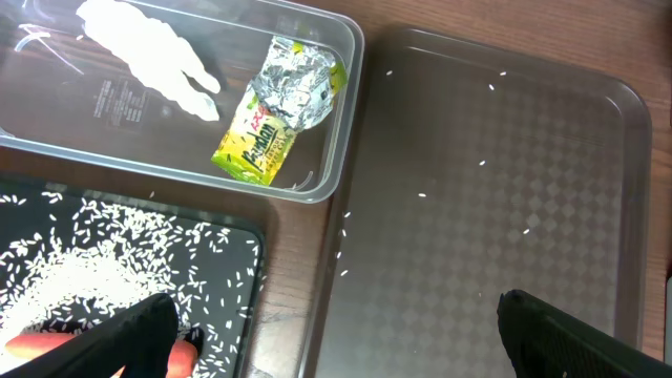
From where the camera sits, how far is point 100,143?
0.975ft

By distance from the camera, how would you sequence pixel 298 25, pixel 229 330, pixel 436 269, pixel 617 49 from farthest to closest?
pixel 617 49
pixel 436 269
pixel 229 330
pixel 298 25

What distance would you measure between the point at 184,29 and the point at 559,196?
367 mm

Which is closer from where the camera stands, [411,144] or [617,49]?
[411,144]

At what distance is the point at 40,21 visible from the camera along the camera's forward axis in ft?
0.999

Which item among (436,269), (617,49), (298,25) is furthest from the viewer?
(617,49)

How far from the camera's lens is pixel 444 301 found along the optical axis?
1.001 feet

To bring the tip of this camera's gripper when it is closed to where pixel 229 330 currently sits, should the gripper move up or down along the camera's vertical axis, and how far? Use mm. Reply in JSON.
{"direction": "down", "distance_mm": 84}

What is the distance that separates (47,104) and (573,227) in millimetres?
498

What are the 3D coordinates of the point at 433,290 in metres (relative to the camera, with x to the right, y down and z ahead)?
(0.085, 0.090, 0.306)

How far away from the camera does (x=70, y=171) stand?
29.4 cm

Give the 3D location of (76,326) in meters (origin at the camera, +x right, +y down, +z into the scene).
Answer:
(-0.214, 0.111, 0.275)

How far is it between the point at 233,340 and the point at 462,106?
298mm

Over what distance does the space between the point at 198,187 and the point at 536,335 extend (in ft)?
0.925

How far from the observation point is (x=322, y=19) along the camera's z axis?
233mm

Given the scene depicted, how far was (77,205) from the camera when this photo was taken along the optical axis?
28.8 cm

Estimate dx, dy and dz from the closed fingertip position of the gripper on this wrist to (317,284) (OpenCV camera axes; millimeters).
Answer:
(-18, 48, 202)

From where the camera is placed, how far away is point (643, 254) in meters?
0.327

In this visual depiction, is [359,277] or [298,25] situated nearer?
[298,25]

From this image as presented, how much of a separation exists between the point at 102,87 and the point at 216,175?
0.131 meters

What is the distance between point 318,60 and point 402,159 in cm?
11.9

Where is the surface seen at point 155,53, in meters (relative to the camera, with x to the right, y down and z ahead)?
(-0.145, -0.108, 0.267)

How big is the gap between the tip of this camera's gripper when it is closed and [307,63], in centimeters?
21.1

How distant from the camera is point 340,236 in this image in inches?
11.96

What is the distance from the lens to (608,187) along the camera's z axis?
33.6 cm

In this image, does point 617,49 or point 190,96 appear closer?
point 190,96

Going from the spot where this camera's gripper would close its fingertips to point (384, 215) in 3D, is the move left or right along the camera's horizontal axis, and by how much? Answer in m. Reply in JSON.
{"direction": "right", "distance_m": 0.043}
